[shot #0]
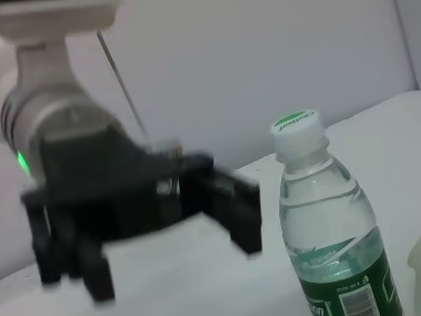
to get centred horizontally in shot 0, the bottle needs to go left.
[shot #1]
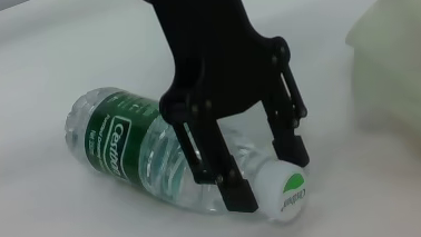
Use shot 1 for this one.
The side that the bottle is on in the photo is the left.
